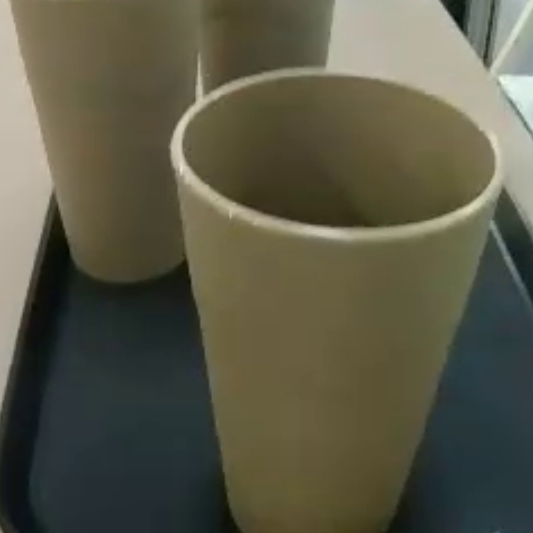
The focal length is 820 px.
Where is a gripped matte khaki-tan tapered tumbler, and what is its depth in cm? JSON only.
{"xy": [338, 192], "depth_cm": 25.8}
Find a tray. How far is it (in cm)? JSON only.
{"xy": [109, 495], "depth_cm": 31.1}
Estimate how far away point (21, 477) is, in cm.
30.9
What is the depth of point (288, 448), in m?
0.236
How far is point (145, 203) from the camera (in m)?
0.375
